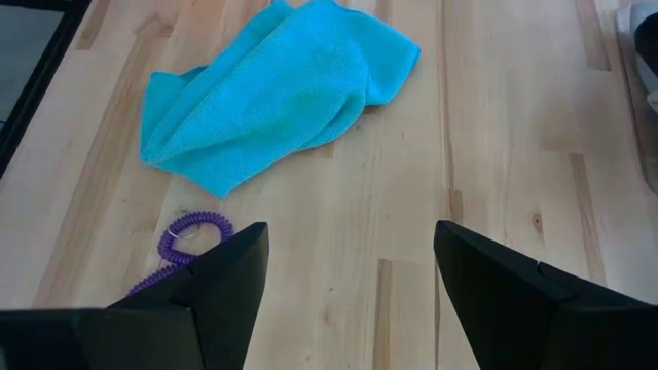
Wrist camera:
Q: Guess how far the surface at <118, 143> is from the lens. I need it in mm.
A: Looks like 291 millimetres.
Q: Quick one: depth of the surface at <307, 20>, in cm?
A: It's 29.6 centimetres away.
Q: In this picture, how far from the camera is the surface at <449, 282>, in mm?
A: Depth: 96 millimetres.
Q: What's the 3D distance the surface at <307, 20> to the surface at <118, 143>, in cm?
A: Best guess: 19.9 centimetres.
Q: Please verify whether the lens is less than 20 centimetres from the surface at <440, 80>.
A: no
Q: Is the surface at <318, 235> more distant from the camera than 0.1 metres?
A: yes
